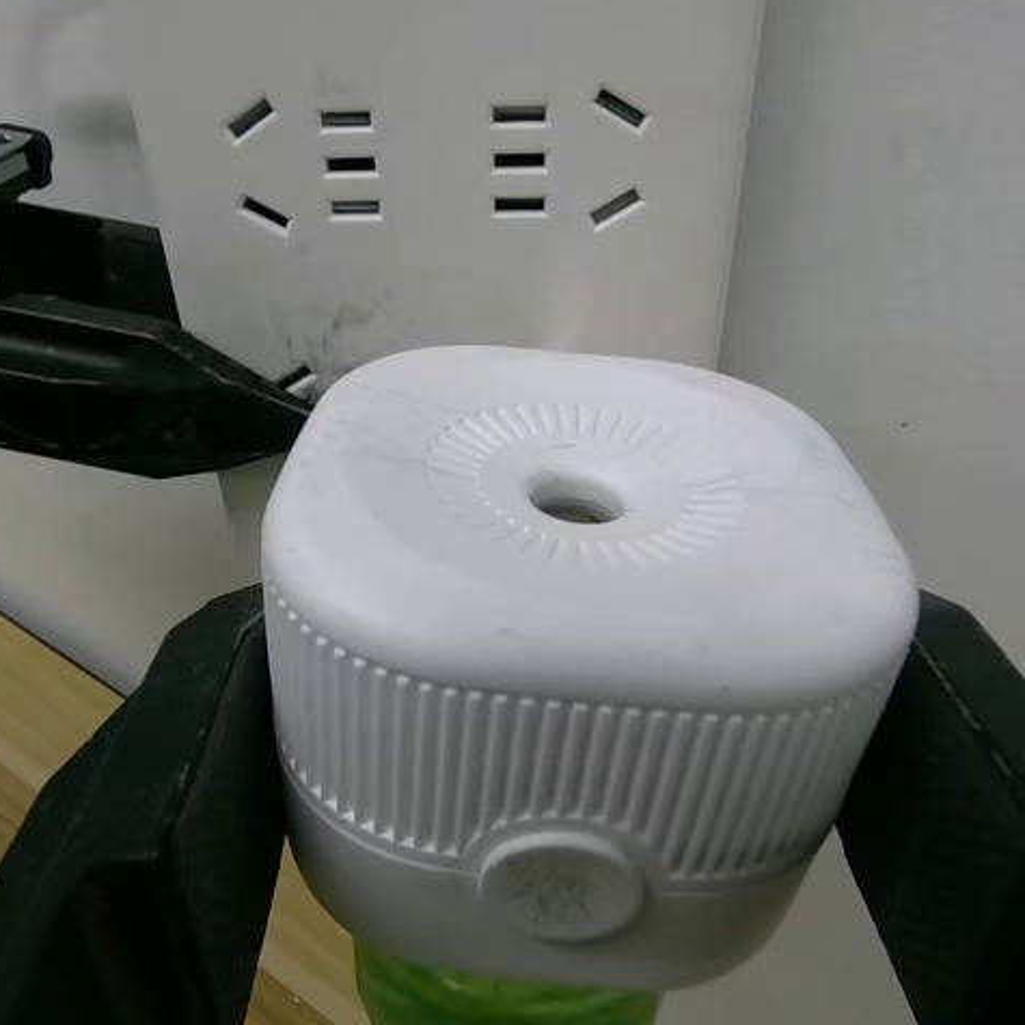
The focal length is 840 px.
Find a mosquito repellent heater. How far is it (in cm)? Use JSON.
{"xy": [579, 639], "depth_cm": 6.1}
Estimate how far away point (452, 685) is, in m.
0.060
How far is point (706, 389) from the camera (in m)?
0.096
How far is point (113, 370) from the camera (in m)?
0.124
